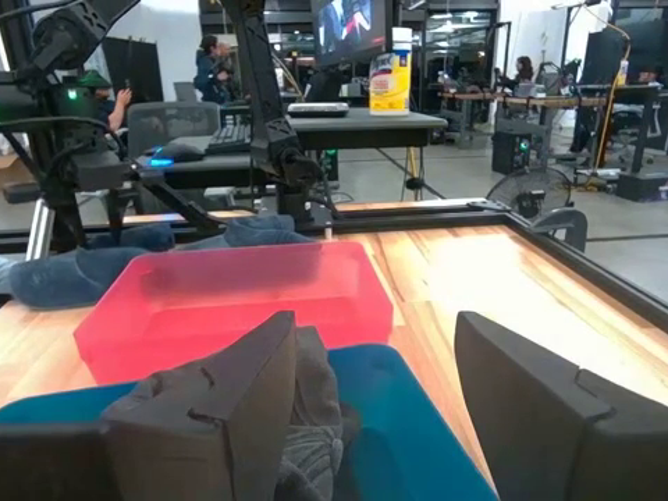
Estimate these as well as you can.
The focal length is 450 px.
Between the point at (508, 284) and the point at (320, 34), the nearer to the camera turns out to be the point at (508, 284).
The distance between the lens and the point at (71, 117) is 0.53 m.
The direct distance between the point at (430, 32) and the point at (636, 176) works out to 2.61 m.
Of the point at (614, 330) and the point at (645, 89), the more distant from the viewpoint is the point at (645, 89).
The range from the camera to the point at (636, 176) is 3.78 m.
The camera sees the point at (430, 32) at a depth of 4.98 m.
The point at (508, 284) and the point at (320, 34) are 1.06 m apart.
